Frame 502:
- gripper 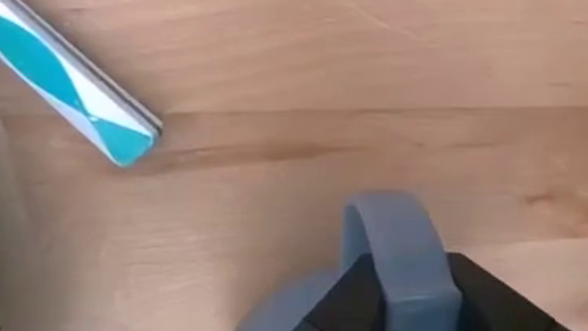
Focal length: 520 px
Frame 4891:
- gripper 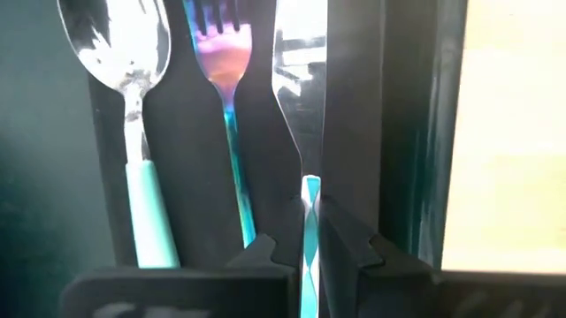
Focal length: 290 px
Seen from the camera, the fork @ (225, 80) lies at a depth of 11.5 cm.
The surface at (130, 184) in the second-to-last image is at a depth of 15.0 cm.
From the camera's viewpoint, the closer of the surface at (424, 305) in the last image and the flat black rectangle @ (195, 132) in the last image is the surface at (424, 305) in the last image.
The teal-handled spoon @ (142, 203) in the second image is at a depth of 12.0 cm.
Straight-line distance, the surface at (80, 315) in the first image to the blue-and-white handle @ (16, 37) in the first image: 8.5 cm.
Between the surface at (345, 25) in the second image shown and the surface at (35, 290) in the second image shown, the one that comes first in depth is the surface at (345, 25) in the second image shown.
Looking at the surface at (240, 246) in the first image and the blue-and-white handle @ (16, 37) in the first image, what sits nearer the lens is the blue-and-white handle @ (16, 37) in the first image.
